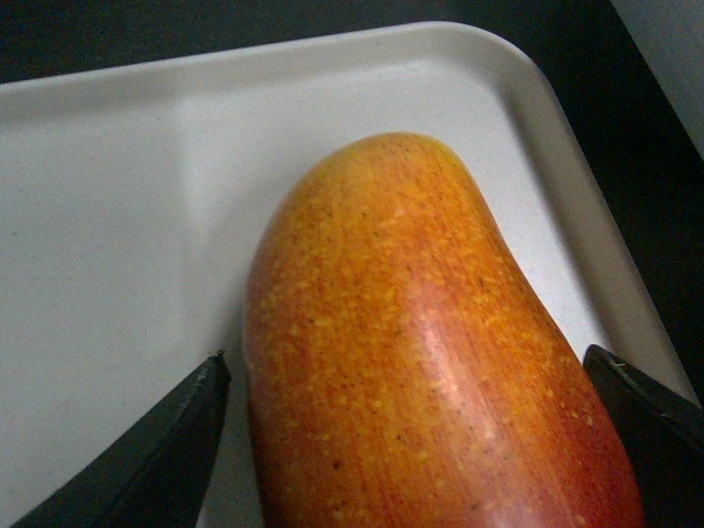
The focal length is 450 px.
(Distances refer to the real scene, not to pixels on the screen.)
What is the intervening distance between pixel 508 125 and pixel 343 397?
111 millimetres

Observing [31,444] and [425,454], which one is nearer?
[425,454]

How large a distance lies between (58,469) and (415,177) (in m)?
0.105

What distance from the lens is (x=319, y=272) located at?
70 millimetres

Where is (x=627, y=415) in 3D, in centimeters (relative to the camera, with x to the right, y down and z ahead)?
(5.0, 2.7, 8.4)

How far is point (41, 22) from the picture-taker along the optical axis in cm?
14.4

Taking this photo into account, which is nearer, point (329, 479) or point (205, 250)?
point (329, 479)

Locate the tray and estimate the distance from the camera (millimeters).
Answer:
[110,220], 123 millimeters

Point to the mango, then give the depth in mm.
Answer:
[430, 363], 63 mm

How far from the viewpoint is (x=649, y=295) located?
121 millimetres

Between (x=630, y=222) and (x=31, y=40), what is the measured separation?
19.8 centimetres

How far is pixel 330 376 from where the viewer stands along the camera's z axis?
0.211 feet

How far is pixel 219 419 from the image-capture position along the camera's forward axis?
92 mm

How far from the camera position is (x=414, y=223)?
0.072 meters

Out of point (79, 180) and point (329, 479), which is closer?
point (329, 479)

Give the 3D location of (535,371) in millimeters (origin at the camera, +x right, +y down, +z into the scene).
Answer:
(26, 15, 68)

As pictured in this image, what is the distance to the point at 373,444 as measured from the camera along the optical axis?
0.060 metres

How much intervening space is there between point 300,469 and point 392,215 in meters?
0.041

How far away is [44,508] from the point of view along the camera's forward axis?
0.061 meters
